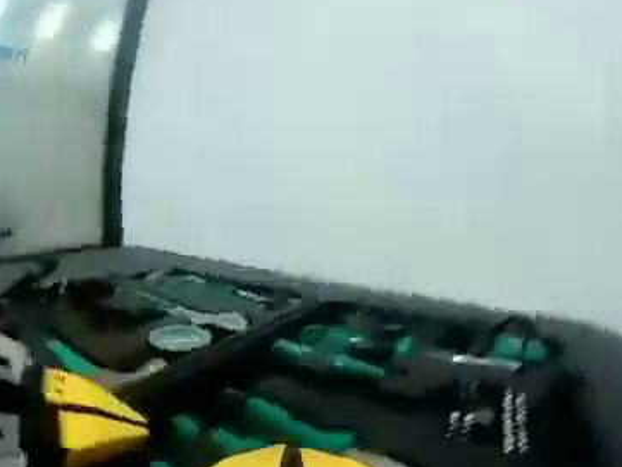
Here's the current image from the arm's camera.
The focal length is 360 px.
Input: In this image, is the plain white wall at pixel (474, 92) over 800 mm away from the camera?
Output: No.
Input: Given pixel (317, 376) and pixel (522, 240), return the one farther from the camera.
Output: Pixel (522, 240).
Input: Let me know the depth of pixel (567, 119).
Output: Roughly 471 mm.
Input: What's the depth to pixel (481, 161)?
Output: Roughly 551 mm.
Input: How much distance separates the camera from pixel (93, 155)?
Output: Roughly 919 mm.
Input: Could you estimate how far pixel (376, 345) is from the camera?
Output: Roughly 300 mm.
